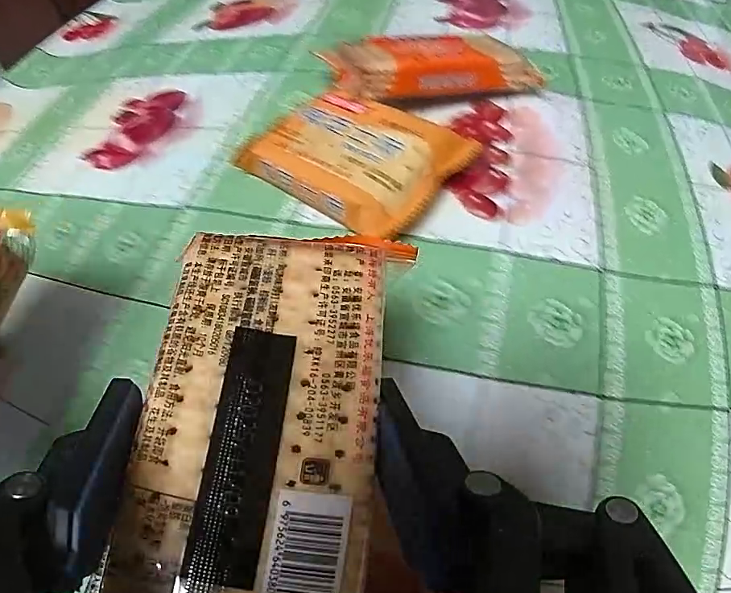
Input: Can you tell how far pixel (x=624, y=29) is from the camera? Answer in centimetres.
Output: 31.9
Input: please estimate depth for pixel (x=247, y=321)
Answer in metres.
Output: 0.113
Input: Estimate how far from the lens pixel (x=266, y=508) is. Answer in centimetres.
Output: 9.0
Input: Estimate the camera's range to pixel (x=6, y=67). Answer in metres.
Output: 1.247
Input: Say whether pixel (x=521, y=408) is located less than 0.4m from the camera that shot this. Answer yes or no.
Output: Yes
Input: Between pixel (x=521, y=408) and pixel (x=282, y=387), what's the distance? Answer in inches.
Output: 3.7
